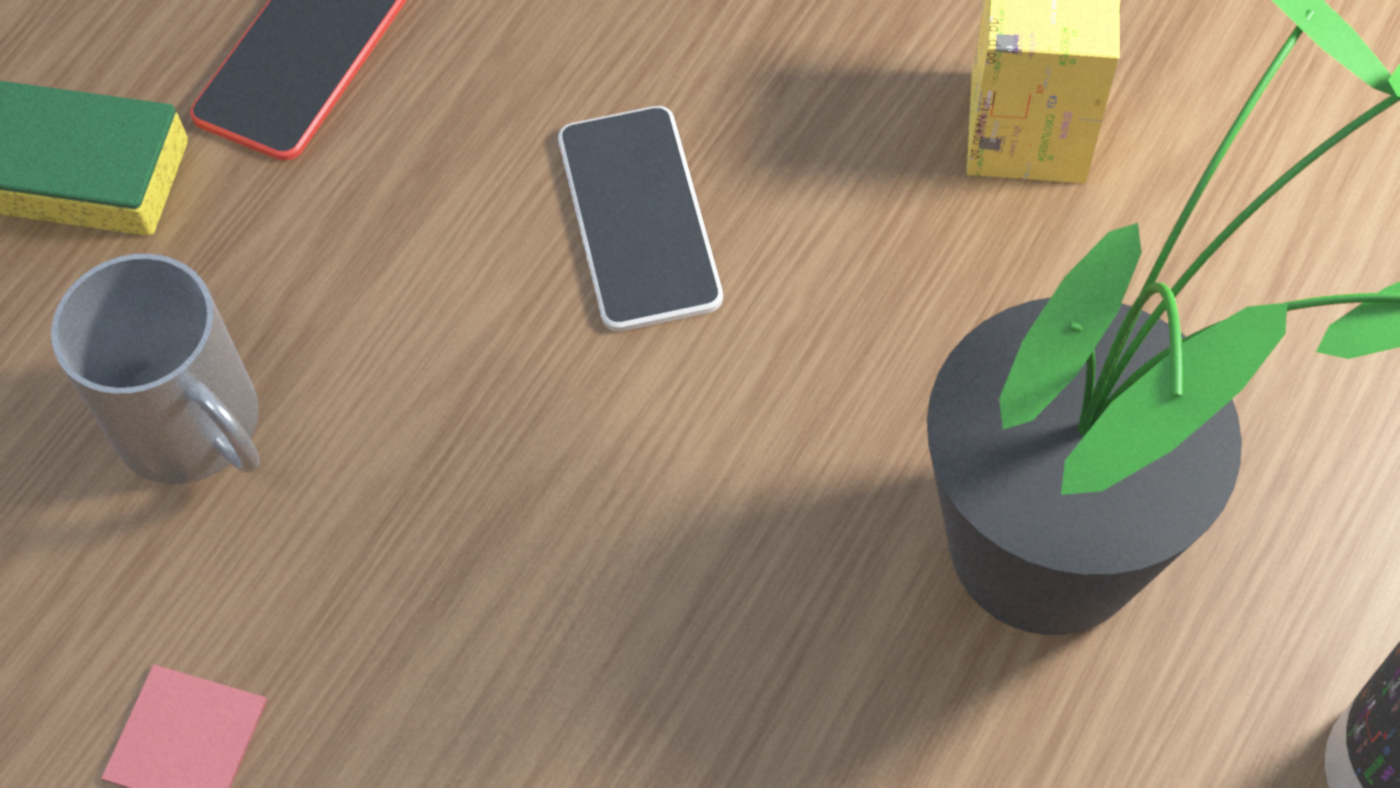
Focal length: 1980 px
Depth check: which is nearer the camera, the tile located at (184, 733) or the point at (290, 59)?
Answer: the tile located at (184, 733)
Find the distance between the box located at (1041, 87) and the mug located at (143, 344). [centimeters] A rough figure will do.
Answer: 51 centimetres
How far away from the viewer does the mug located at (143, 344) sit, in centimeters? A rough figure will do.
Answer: 109 centimetres
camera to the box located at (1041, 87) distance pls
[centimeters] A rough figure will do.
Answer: 108 centimetres
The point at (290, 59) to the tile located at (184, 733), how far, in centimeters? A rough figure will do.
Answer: 42 centimetres
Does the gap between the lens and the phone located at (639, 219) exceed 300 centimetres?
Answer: no
